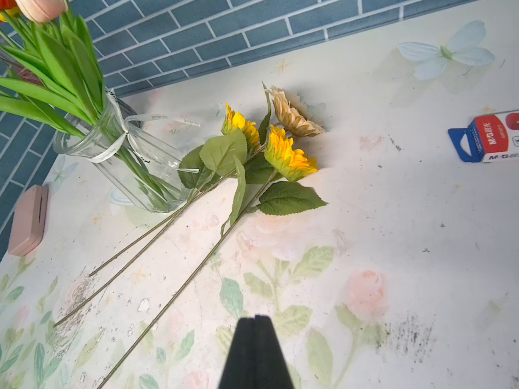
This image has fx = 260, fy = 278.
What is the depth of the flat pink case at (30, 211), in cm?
57.4
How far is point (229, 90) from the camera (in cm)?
53.0
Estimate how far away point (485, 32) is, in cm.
35.2
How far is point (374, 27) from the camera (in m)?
0.457
